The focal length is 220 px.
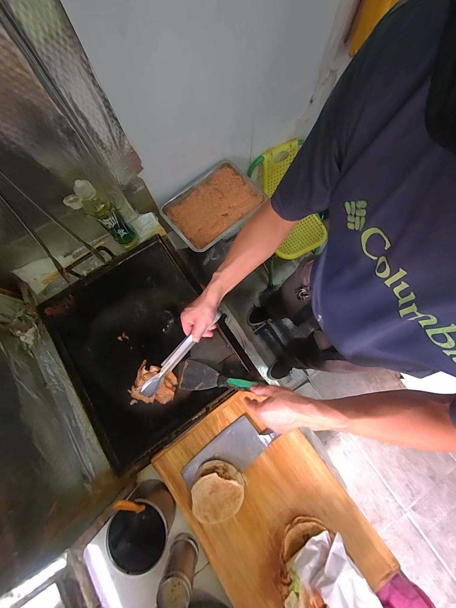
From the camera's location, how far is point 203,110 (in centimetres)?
68.3

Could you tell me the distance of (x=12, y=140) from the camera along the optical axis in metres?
0.413

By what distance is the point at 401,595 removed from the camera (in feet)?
1.461

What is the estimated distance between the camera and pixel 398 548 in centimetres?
104.0

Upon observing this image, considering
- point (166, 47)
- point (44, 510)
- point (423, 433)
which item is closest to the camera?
point (423, 433)

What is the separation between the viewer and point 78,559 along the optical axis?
0.334 m

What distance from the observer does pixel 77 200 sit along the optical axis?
496mm

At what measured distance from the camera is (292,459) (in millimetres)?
522

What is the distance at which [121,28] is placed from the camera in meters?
0.400

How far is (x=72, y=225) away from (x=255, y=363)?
3.360ft

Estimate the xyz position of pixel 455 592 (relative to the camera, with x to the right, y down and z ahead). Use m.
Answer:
(1.040, 1.321, 1.028)

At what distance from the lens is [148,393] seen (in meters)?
0.548

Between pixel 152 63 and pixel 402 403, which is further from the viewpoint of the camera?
pixel 152 63

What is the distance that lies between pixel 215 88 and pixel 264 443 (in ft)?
3.095

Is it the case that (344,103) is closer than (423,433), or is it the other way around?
(344,103)

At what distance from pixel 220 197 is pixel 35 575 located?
94.1cm

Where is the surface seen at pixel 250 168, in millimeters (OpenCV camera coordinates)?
(93, -562, 930)

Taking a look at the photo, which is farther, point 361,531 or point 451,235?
point 361,531

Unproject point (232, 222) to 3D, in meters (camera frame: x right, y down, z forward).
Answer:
(0.017, -0.289, 0.794)

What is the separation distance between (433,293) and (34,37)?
698 mm

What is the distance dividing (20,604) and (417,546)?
5.089ft

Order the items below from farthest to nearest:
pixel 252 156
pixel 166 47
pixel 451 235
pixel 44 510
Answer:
pixel 252 156
pixel 166 47
pixel 44 510
pixel 451 235

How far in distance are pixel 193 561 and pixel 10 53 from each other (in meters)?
0.936
